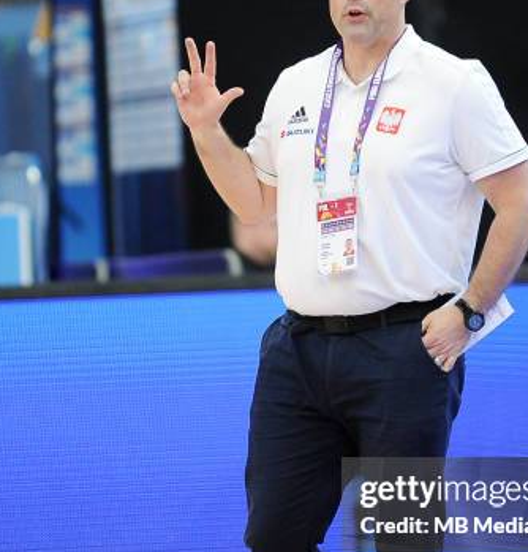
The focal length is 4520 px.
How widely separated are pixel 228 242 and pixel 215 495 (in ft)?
50.2

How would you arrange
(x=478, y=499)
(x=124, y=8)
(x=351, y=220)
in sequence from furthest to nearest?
(x=124, y=8) → (x=478, y=499) → (x=351, y=220)

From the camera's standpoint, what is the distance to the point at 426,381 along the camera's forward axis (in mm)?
10051

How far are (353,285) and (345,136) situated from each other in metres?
0.35

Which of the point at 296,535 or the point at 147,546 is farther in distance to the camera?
the point at 147,546

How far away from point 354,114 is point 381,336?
511mm

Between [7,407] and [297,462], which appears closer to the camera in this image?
[297,462]

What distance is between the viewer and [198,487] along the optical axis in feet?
52.5

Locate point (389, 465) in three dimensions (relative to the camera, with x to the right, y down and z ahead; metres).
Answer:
(0.28, 0.42, 10.06)

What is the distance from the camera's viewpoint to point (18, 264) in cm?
2324

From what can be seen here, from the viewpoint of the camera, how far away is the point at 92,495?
15882 mm

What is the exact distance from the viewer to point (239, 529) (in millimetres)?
16129

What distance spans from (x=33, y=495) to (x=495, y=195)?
595cm

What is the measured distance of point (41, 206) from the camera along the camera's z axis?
974 inches

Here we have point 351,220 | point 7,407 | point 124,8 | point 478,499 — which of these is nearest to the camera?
point 351,220

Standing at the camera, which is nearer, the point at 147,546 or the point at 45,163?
the point at 147,546

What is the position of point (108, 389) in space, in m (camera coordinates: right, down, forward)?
(-0.55, 0.40, 15.91)

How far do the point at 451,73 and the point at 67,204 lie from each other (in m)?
16.9

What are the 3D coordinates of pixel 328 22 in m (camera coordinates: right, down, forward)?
(0.43, -1.68, 30.03)

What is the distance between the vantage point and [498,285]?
1004 cm

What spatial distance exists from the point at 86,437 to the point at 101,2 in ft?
36.1

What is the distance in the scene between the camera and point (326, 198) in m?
10.2

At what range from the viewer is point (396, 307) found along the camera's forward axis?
10.1 m
